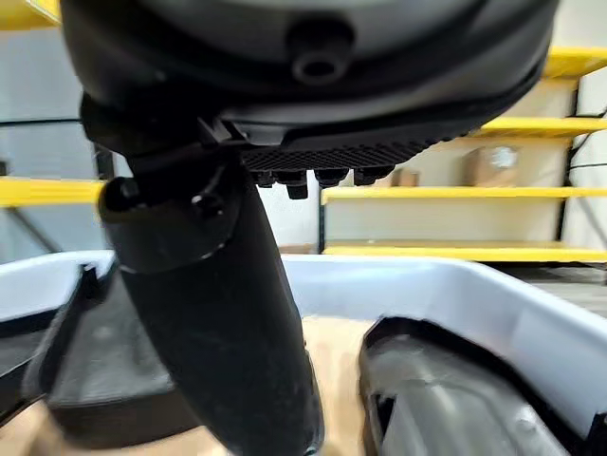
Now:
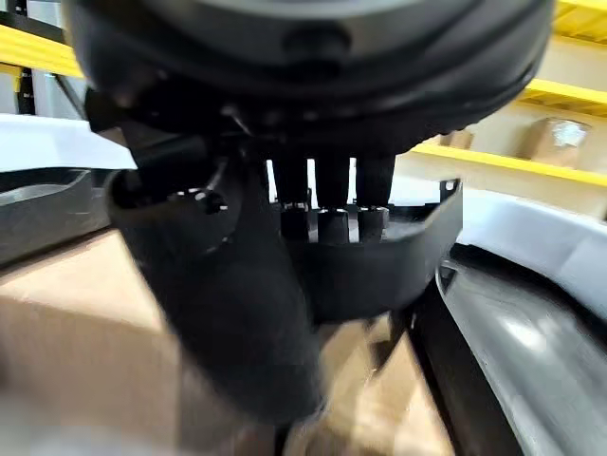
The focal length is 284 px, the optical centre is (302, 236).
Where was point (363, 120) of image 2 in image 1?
on the gripper
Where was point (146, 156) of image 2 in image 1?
on the gripper
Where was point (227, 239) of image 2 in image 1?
on the gripper
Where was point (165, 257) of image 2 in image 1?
on the gripper
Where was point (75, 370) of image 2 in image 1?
out of view
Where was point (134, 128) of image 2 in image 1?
on the gripper
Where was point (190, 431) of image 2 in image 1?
out of view
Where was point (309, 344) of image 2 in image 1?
on the gripper
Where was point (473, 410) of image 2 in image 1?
out of view
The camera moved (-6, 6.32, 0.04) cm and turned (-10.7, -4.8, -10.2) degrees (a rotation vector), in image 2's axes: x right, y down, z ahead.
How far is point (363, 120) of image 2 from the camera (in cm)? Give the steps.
Same point in image 1: it moves with the camera, so can't triangulate
Depth ≈ 6.7 cm
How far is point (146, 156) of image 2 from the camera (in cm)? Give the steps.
Same point in image 1: it moves with the camera, so can't triangulate
Depth ≈ 6.9 cm
